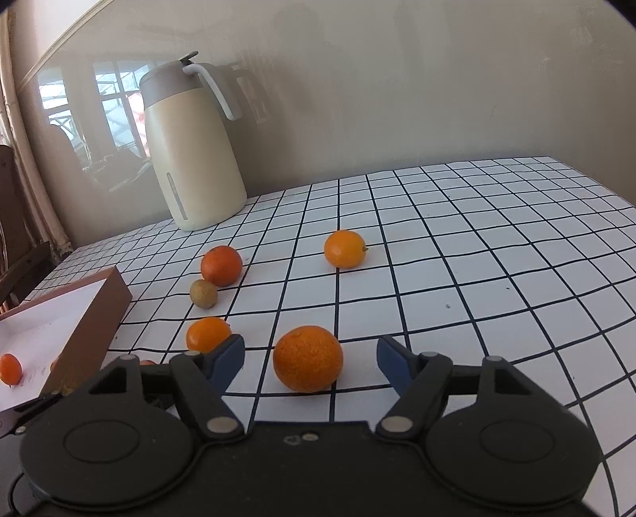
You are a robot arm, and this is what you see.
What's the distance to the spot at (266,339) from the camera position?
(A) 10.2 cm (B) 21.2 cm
(B)
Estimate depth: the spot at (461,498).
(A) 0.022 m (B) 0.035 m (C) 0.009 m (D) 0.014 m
(B)
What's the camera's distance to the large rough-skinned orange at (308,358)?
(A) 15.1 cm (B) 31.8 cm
(A)
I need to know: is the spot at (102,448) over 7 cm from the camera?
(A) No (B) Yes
(A)
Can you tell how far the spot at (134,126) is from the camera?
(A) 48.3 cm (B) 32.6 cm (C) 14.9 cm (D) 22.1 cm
(A)
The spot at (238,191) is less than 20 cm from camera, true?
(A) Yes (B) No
(B)
